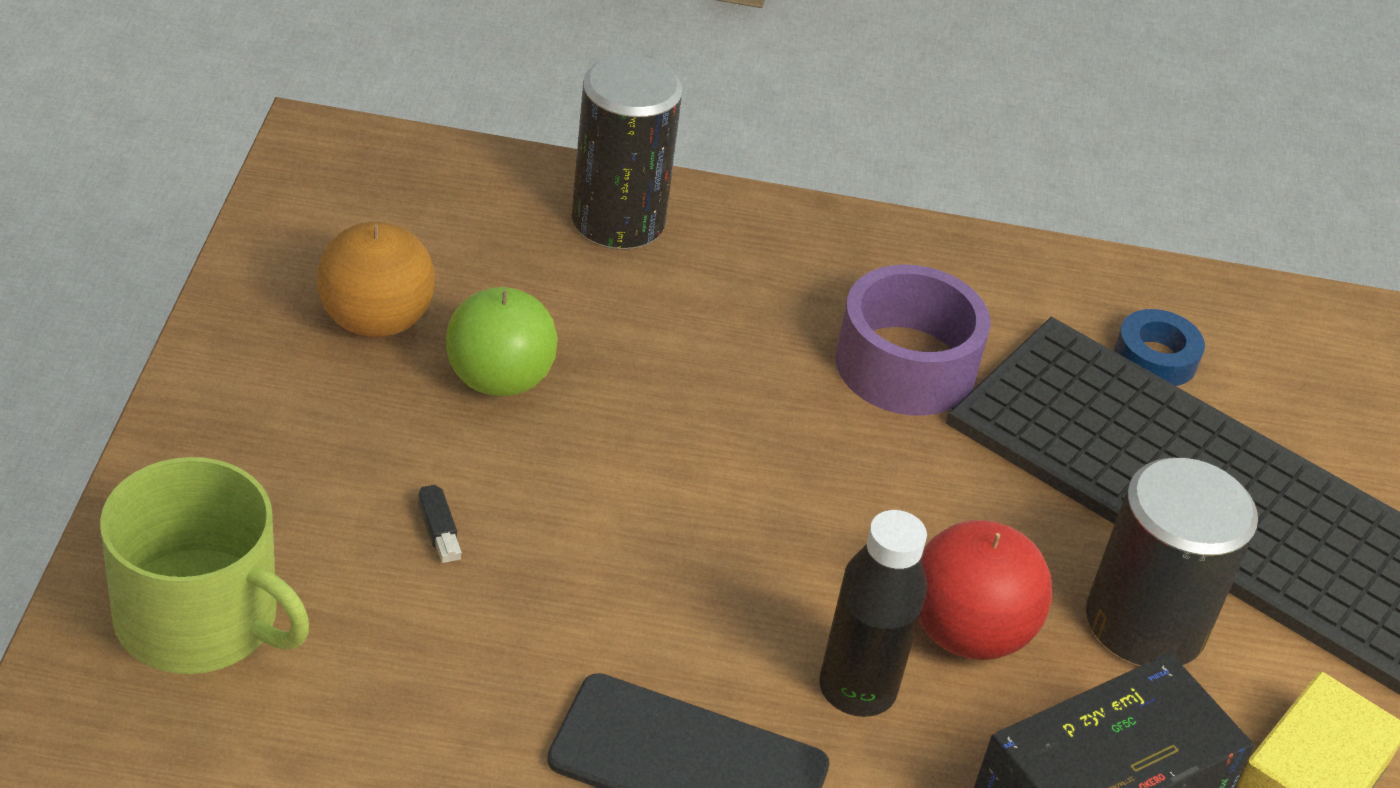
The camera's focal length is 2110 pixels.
(1) What's the distance from my viewpoint to the surface at column 222, row 471? Answer in feet.
Solution: 3.8
(2) I'm trying to tell which is farther from the camera, the surface at column 1345, row 109 or the can @ column 625, row 151.
Solution: surface at column 1345, row 109
(3) Say which is more distant from the camera: the surface at column 1103, row 367 or the surface at column 530, row 699.
Solution: surface at column 1103, row 367
(4) distance the can @ column 625, row 151 and the surface at column 222, row 471
Answer in feet.
Solution: 1.2
